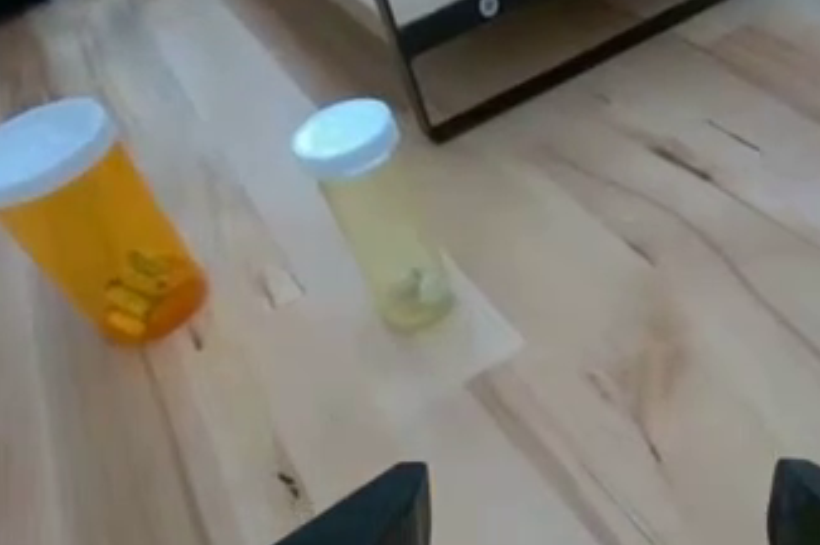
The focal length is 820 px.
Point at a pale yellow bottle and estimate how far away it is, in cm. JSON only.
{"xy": [379, 215], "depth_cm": 21.5}
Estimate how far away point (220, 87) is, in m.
0.39
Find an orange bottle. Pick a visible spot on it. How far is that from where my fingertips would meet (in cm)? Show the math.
Where the fingertips would meet: at (599, 492), depth ~ 10.9 cm
Orange bottle: at (89, 215), depth ~ 23.3 cm
Forward = object depth - fingertip depth = 23.3 - 10.9 = 12.4 cm
Right of the fingertips ~ -13.3 cm
Down from the fingertips ~ -5.7 cm
Total distance = sqrt(forward**2 + right**2 + down**2) = sqrt(12.4**2 + (-13.3)**2 + (-5.7)**2) = 19.1 cm
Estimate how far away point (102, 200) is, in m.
0.23
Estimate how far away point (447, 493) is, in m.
0.20
